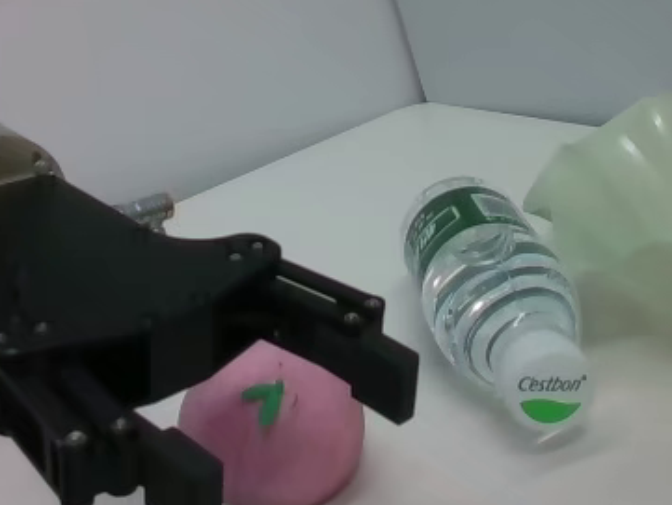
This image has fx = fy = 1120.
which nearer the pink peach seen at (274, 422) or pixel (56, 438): pixel (56, 438)
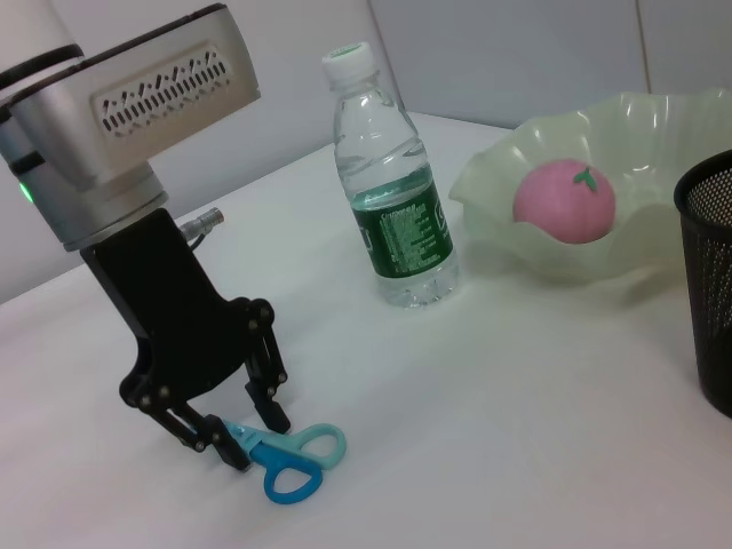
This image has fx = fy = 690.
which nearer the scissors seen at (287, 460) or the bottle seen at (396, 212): the scissors
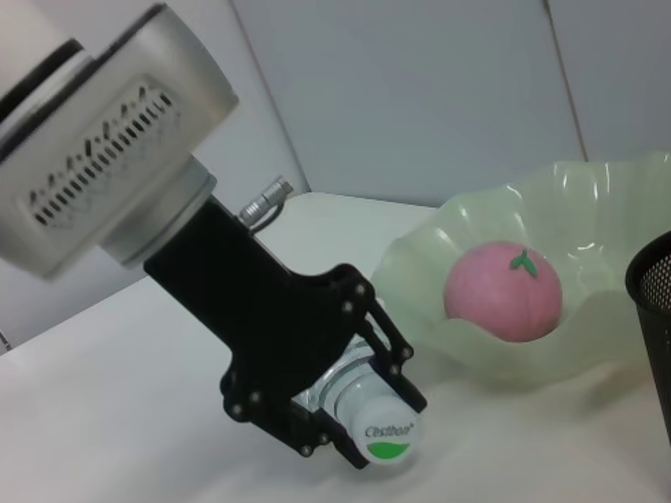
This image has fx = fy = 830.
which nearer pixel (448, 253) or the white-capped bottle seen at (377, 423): the white-capped bottle seen at (377, 423)
